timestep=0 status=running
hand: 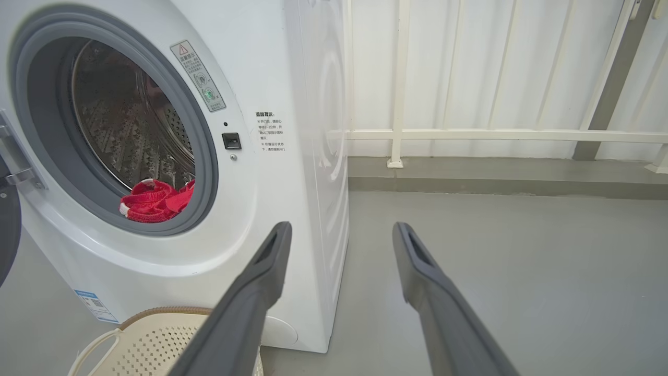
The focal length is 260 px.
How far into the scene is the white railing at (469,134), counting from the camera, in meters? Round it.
1.12 m
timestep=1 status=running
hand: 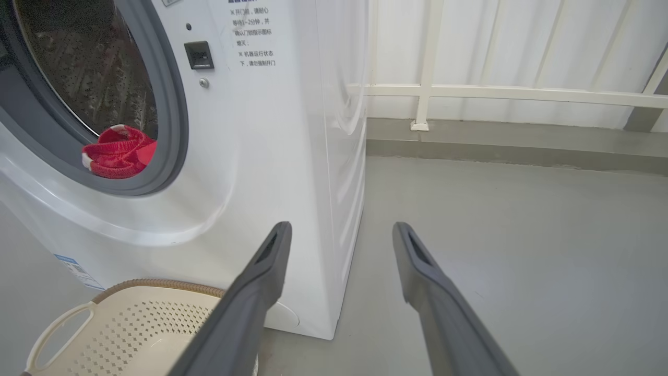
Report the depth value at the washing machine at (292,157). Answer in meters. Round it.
0.24 m
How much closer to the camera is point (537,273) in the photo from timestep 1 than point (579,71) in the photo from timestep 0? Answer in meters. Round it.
0.41 m
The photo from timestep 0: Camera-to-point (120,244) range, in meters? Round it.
0.47 m
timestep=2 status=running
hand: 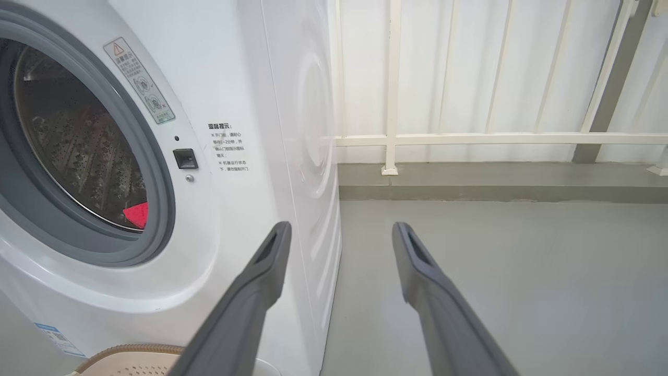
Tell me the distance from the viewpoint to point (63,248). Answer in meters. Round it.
0.38 m
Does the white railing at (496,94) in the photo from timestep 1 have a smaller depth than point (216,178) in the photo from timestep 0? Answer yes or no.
no
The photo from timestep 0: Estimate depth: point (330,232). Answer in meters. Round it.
0.51 m
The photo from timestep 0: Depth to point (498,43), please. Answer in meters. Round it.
1.00 m
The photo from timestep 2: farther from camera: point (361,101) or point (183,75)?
point (361,101)
